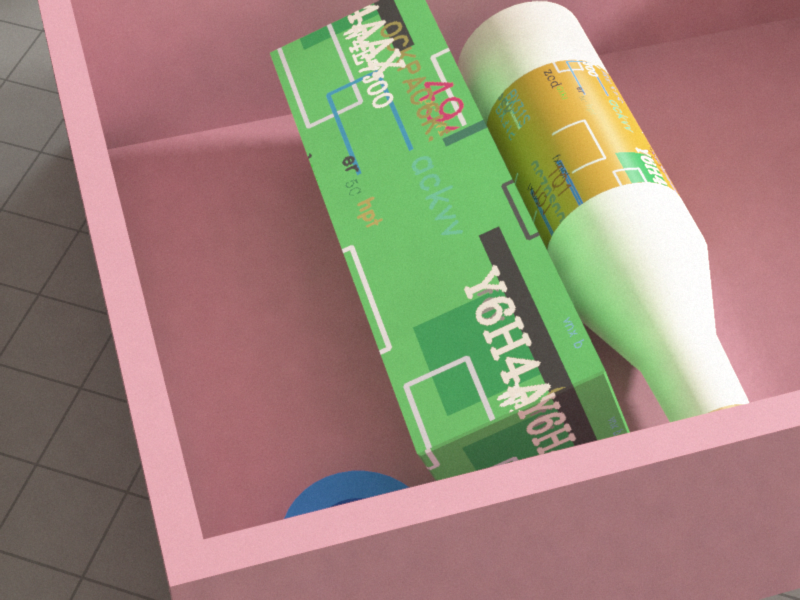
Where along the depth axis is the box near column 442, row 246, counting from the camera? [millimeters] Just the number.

507

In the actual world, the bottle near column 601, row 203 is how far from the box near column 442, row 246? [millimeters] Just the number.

82

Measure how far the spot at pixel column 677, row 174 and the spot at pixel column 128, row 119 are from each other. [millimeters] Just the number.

250

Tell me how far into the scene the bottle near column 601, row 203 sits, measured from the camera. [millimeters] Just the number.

556

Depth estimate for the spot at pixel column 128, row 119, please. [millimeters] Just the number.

638

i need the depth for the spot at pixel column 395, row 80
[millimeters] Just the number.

557

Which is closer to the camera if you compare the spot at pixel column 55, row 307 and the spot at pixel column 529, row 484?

spot at pixel column 529, row 484

